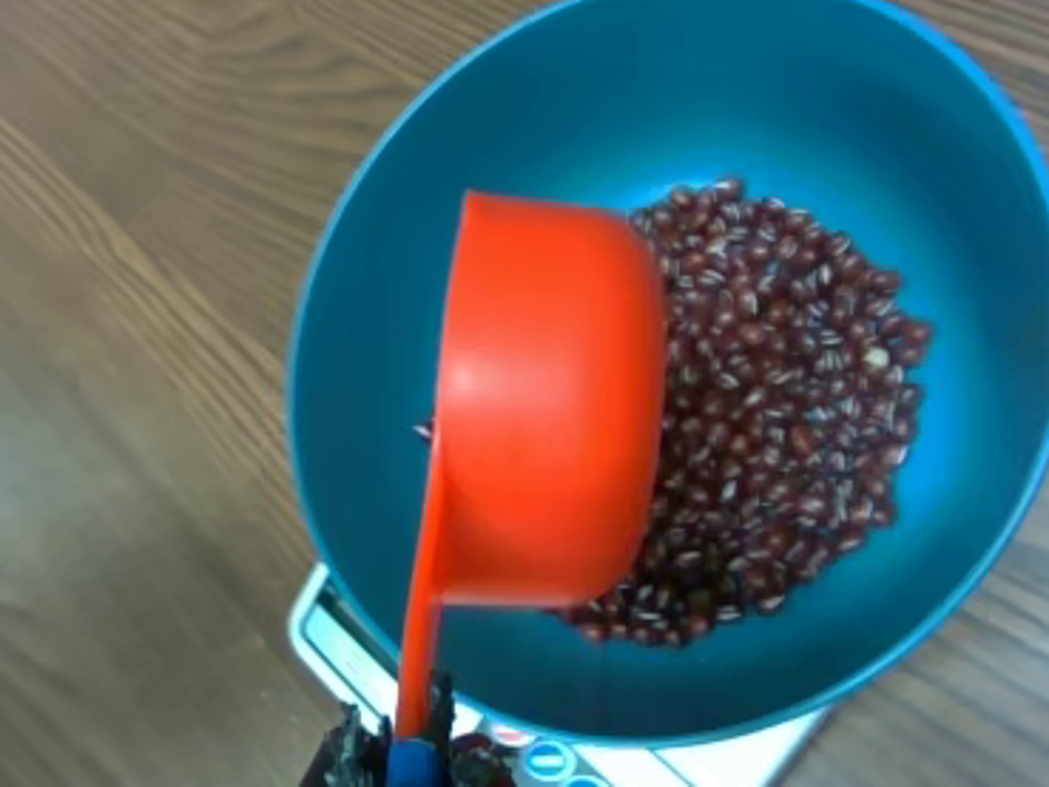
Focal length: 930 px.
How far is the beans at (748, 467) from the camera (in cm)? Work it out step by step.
Actual size ≈ 10.8 cm
Endpoints: (722, 622), (793, 208)
Size in pixels = √((793 − 722)² + (622 − 208)²) = 420 px
Distance from the camera = focal length × actual size ÷ size in pixels = 930 × 10.8 ÷ 420 = 23.9 cm
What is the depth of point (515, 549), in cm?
13.6
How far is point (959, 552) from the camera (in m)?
0.171
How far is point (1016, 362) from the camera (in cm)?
17.7
